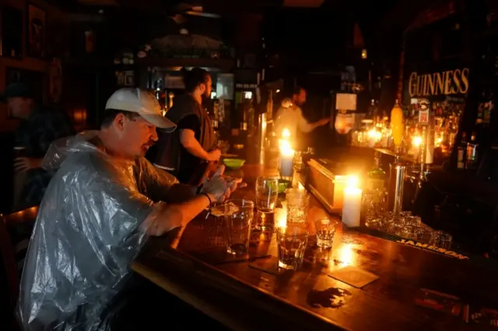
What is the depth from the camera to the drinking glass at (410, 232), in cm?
190.6
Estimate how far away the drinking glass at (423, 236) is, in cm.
187.6
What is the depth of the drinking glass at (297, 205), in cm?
209.1
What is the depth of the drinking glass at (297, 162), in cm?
339.8
